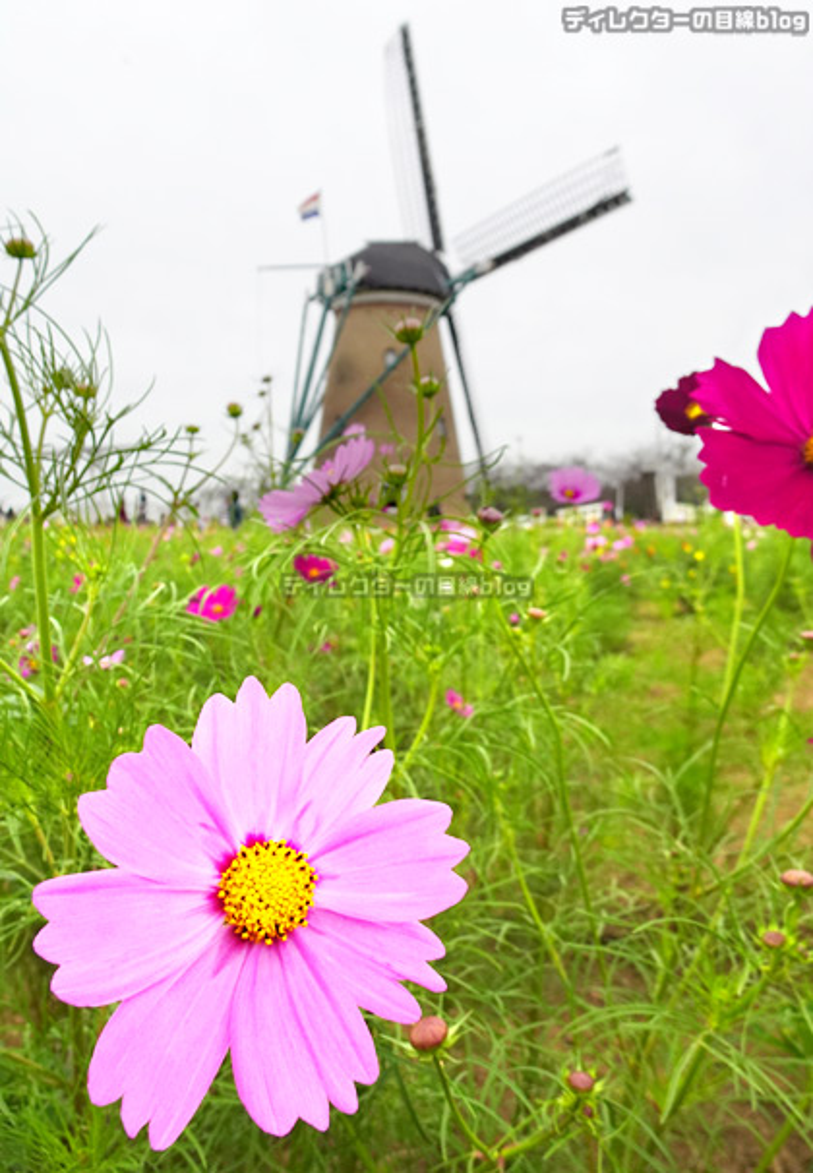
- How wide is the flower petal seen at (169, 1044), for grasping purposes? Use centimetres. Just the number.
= 1.9
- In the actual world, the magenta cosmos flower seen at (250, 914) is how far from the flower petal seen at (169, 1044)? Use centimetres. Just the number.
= 2.3
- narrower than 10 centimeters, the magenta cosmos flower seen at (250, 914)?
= Yes
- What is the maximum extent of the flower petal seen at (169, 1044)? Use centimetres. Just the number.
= 3.5
